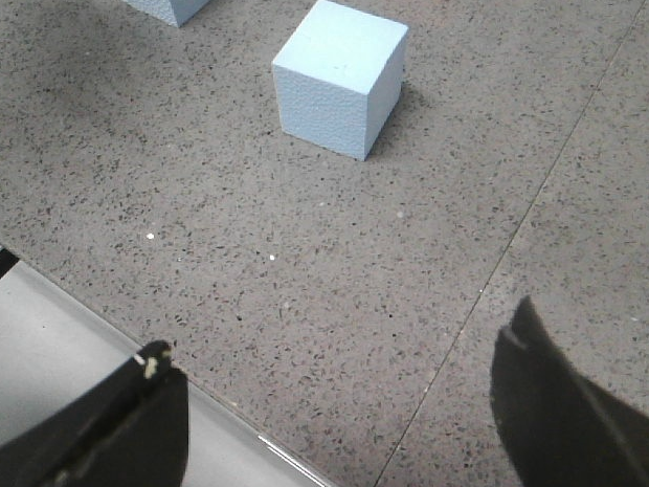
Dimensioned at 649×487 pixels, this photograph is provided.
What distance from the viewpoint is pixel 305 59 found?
286 millimetres

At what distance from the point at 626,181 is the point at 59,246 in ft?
1.11

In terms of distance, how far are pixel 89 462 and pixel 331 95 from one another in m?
0.24

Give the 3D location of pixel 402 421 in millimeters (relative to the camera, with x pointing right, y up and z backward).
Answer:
(38, -86, -252)

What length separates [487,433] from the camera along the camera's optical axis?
249 millimetres

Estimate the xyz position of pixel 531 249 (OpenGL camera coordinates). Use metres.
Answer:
(0.117, -0.003, -0.294)

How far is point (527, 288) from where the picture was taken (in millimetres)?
283

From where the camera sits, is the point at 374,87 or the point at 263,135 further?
the point at 263,135

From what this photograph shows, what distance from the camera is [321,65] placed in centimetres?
28.3

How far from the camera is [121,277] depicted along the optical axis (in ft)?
0.96

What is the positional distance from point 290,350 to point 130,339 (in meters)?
0.09

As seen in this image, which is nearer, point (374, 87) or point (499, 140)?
point (374, 87)

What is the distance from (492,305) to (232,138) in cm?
19.0

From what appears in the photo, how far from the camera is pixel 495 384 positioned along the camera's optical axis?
113mm

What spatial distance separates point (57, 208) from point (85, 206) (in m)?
0.02

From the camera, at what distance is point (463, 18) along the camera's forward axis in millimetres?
387

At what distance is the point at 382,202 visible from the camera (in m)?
0.31

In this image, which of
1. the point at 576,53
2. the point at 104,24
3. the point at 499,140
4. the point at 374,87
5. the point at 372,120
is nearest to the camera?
the point at 374,87

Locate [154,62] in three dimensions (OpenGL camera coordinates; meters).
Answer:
(-0.122, 0.130, -0.371)

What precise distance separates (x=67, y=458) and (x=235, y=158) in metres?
0.27

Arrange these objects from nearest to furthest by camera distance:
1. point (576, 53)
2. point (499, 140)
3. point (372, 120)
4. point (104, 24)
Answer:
point (372, 120), point (499, 140), point (576, 53), point (104, 24)

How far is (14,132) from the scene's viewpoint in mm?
343
